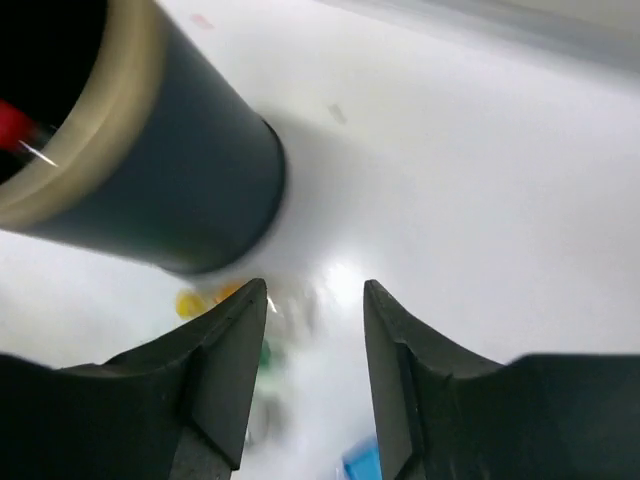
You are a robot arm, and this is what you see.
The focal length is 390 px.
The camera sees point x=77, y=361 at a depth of 0.50 m.
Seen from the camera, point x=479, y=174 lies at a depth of 0.42 m.
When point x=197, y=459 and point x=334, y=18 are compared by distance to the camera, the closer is point x=197, y=459.
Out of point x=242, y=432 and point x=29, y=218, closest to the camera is point x=242, y=432.
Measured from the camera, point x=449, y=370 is 0.07 m away.
